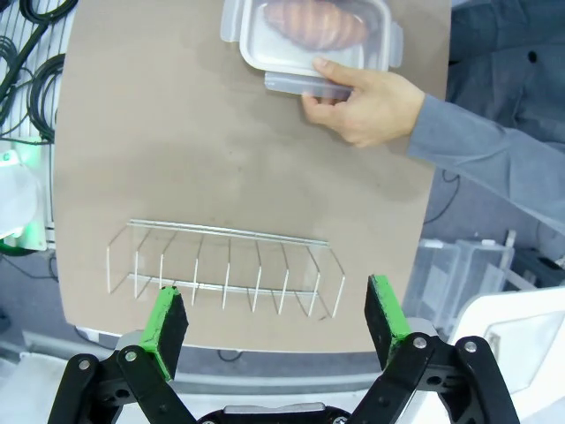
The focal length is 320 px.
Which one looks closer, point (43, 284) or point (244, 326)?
point (244, 326)

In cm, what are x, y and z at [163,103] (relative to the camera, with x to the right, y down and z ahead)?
(-17.4, -16.1, 41.2)

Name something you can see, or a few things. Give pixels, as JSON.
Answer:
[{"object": "wire rack", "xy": [224, 266]}]

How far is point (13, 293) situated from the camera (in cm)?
140.9

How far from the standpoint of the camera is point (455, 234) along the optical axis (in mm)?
1509

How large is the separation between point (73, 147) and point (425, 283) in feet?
5.270

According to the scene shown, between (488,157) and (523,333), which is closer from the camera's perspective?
(488,157)

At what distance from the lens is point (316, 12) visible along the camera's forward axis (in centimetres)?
35.4

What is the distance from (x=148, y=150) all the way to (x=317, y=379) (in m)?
1.753

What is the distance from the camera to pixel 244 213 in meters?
0.455

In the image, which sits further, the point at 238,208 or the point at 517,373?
the point at 517,373

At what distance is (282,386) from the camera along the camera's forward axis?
1.747 m

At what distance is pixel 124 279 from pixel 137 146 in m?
0.209

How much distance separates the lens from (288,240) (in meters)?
0.469

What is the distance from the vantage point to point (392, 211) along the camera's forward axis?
0.472 meters

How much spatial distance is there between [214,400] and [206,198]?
1.740 meters

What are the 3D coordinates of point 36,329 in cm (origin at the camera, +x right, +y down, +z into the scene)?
(-156.6, 69.8, 147.9)

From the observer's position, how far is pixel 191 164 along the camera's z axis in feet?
1.423
